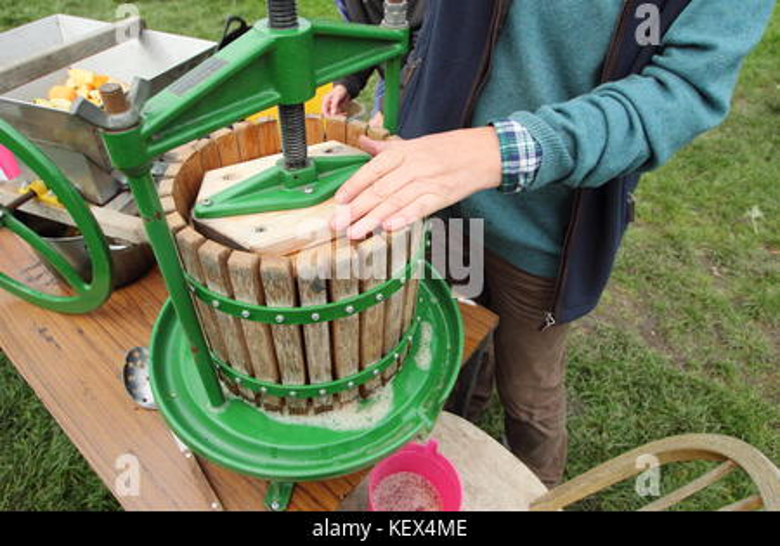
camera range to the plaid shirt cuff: 0.858 m
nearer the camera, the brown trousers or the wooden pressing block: the wooden pressing block
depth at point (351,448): 0.954 m
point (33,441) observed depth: 1.726 m
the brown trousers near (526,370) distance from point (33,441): 1.122 m
